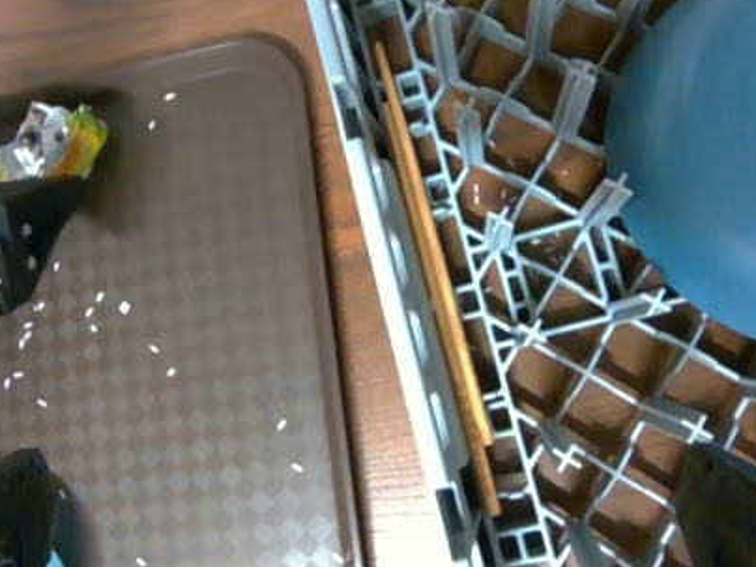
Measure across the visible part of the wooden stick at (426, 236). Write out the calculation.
True size: about 27.8 cm
Opposite edges: (376, 44), (499, 512)
Size in the image = sqrt((499 - 376)^2 + (512 - 44)^2) = 484 px
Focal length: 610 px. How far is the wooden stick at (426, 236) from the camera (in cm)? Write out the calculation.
Depth = focal length * true size / size in the image = 610 * 27.8 / 484 = 35.0 cm
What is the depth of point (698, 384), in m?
0.323
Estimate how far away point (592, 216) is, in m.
0.309
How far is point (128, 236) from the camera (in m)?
0.404
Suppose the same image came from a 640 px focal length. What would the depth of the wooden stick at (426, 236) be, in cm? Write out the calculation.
Depth = focal length * true size / size in the image = 640 * 27.8 / 484 = 36.8 cm
